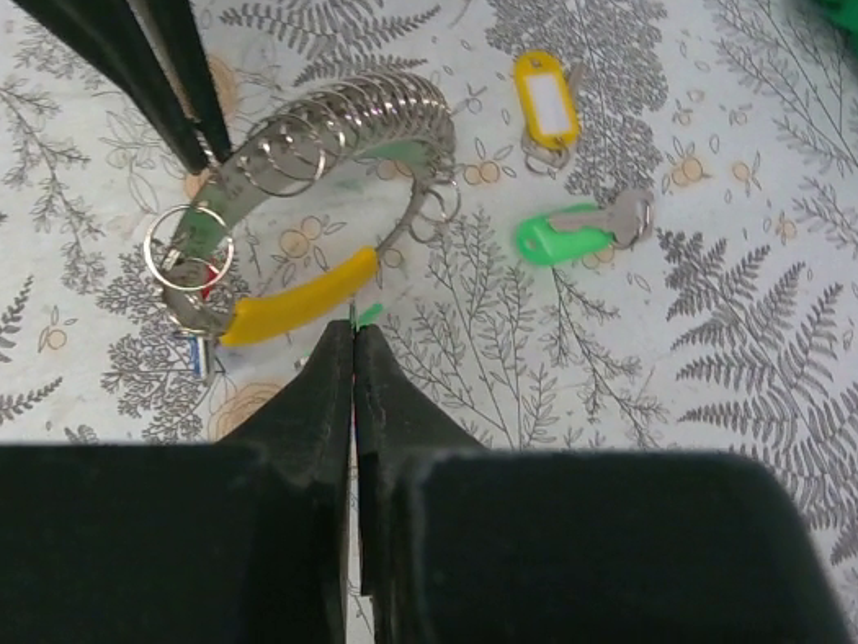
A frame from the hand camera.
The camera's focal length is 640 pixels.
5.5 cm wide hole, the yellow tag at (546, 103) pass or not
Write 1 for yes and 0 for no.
1
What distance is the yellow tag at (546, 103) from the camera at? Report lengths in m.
0.283 m
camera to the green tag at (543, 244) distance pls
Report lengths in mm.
264 mm
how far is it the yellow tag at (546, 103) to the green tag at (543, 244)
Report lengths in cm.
6.6 cm
